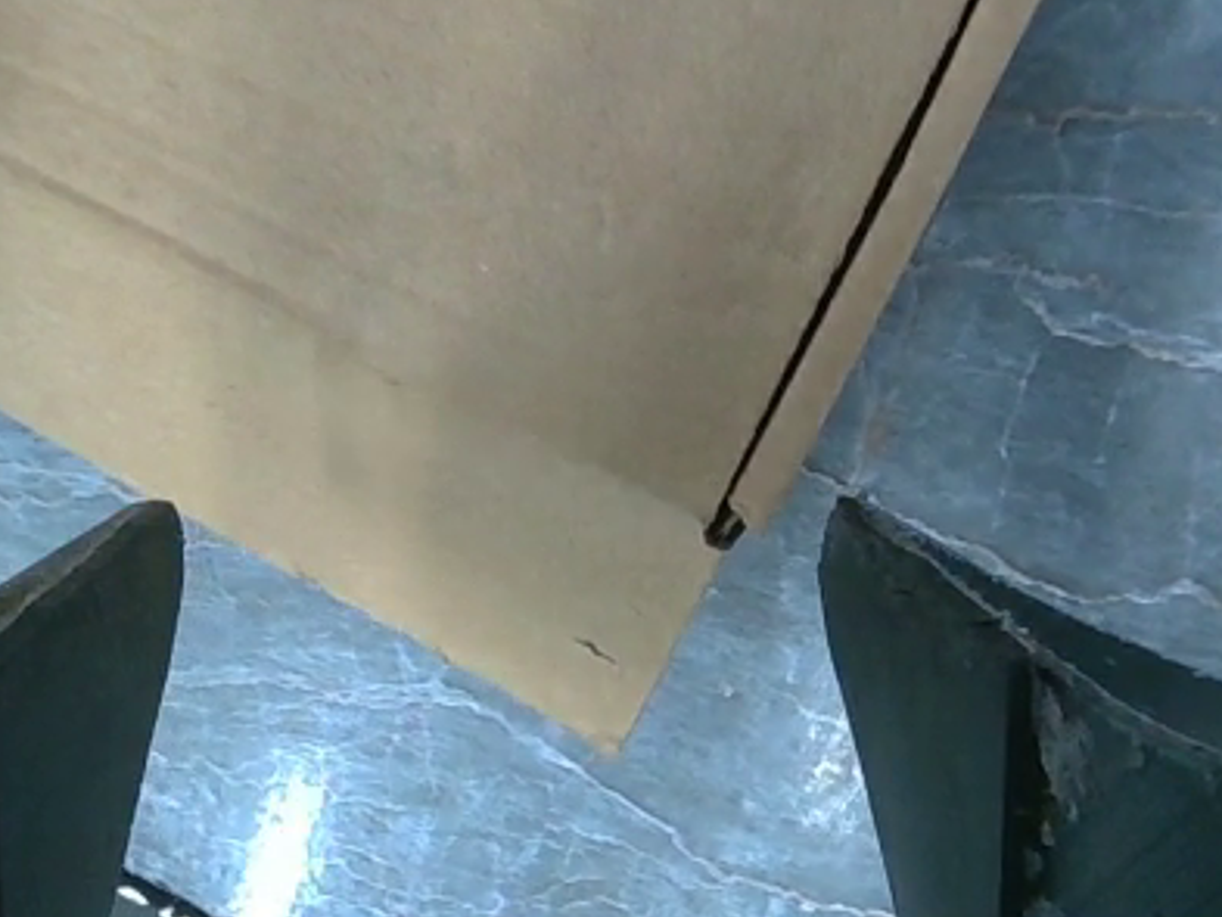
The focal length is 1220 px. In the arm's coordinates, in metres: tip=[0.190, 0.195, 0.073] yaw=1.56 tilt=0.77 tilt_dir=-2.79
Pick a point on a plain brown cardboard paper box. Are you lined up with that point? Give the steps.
Plain brown cardboard paper box: pixel (399, 88)
Where the gripper would land if lowered straight down: (521, 514)
Error right in the picture ~ -0.015 m
Error up in the picture ~ 0.054 m
Picture right, in the arm's axes = (cos(yaw), sin(yaw)) = (cos(1.56), sin(1.56)) = (0.011, 1.000)
Picture up, in the arm's axes = (-sin(yaw), cos(yaw)) = (-1.000, 0.011)
Move = error right * picture right + error up * picture up = -0.015 * (0.011, 1.000) + 0.054 * (-1.000, 0.011) = (-0.054, -0.014) m
Goal = tip + move = (0.190, 0.195) + (-0.054, -0.014) = (0.136, 0.181) m
Length of the move = sqrt((-0.054)**2 + (-0.014)**2) = 0.056 m
Lined up (within 0.02 m)? 0.056 >= 0.02, so no
